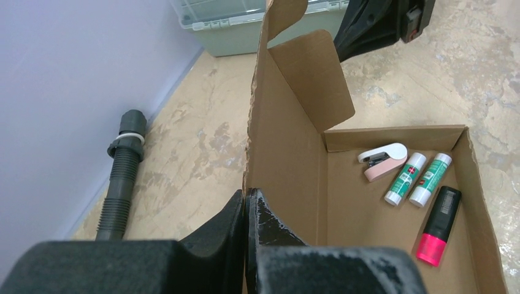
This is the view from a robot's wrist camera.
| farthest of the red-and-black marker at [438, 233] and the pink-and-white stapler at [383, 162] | pink-and-white stapler |
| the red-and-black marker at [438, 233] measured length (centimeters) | 10.2 |
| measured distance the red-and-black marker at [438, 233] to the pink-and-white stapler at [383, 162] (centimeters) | 11.1 |
